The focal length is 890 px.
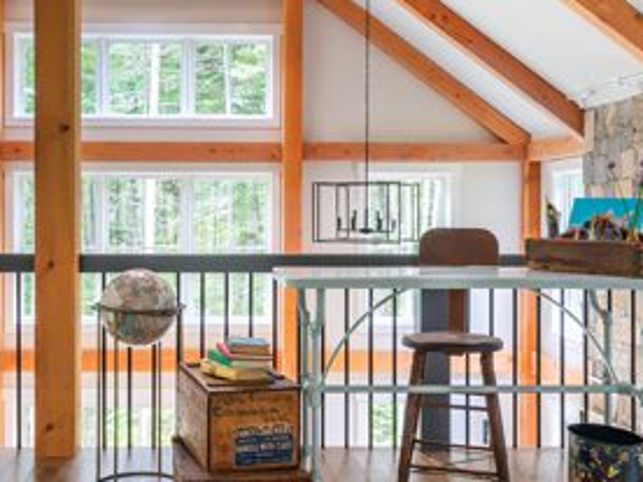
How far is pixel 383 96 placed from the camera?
865cm

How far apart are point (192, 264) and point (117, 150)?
477 cm

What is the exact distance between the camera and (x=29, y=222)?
8302mm

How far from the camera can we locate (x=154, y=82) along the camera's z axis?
8559mm

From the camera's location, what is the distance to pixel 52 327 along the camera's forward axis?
386 centimetres

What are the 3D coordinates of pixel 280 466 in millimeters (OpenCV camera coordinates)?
(-133, 688, 2814)

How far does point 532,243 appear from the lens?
3.09 meters

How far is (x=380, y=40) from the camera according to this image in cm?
857

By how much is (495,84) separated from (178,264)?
4.97 metres

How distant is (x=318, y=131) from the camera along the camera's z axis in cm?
861

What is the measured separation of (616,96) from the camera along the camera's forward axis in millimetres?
6860

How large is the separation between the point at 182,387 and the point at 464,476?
3.80 feet

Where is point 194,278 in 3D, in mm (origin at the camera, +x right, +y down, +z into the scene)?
(-1309, 363, 9090)

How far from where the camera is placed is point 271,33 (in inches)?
335

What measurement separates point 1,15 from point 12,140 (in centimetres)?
121

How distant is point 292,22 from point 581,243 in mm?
5863

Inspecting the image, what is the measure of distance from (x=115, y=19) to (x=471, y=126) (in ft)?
11.9

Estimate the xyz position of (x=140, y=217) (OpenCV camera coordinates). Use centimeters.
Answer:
(-179, -24, 873)
